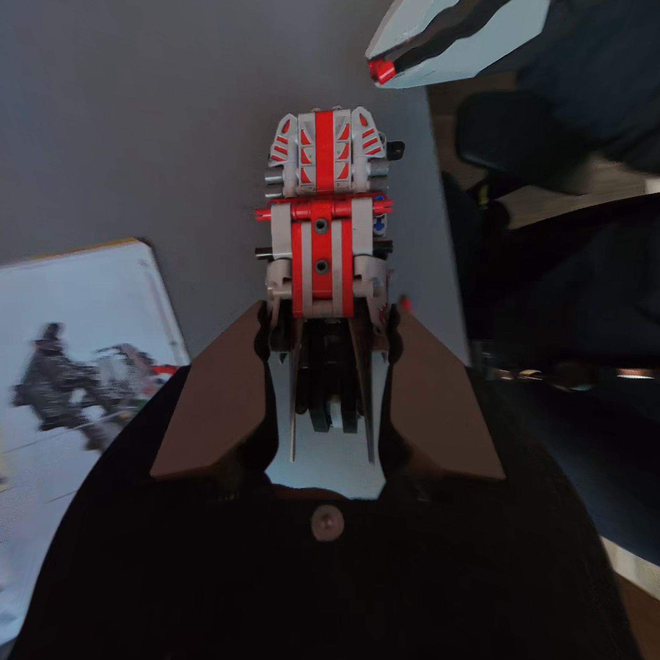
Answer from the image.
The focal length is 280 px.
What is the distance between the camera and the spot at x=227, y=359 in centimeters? Roughly 9.4 cm
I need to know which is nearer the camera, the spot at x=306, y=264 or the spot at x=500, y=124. The spot at x=306, y=264
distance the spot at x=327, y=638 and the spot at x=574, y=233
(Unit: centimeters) Roughly 38.8 cm
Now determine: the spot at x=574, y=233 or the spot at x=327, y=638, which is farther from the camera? The spot at x=574, y=233
